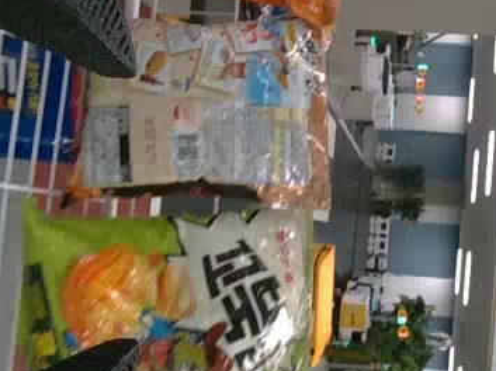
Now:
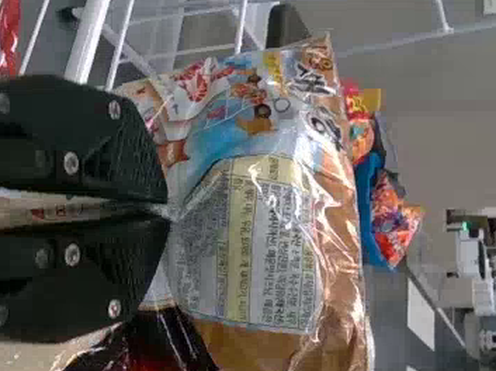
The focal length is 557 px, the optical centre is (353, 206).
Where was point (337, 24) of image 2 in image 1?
out of view
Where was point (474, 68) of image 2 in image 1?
out of view
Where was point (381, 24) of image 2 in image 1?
out of view
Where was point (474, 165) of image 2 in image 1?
out of view
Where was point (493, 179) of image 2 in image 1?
[402, 6]
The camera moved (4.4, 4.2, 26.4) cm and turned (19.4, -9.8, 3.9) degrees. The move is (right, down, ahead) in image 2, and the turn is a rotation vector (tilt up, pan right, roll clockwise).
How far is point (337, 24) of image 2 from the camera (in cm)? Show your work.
Match in image 1: out of view, so can't triangulate
Estimated depth ~ 170.0 cm
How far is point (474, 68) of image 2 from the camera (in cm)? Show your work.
Match in image 1: out of view, so can't triangulate
Estimated depth ~ 156.1 cm
